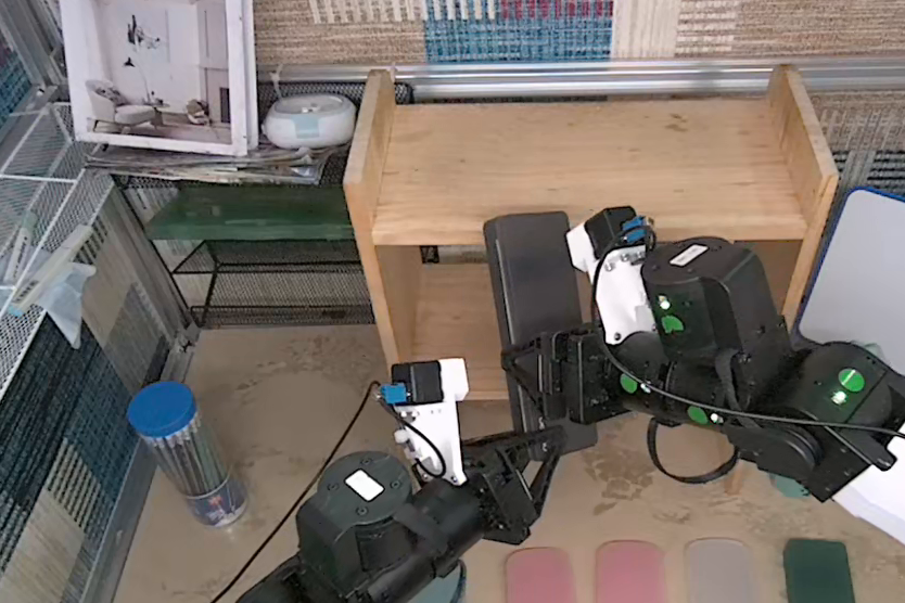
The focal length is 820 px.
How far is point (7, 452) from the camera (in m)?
0.87
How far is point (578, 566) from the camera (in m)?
0.97
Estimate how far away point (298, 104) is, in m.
0.93
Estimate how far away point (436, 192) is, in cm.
73.6
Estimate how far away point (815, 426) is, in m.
0.45
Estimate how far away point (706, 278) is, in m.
0.47
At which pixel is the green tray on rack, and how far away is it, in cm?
(194, 212), 101.0 cm
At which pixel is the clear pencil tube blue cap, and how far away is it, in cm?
(164, 414), 86.6 cm
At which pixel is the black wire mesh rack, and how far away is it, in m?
(222, 282), 1.195 m
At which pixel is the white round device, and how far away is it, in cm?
(306, 120), 87.6 cm
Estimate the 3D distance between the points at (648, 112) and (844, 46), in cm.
31.5
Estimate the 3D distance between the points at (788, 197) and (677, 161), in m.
0.11
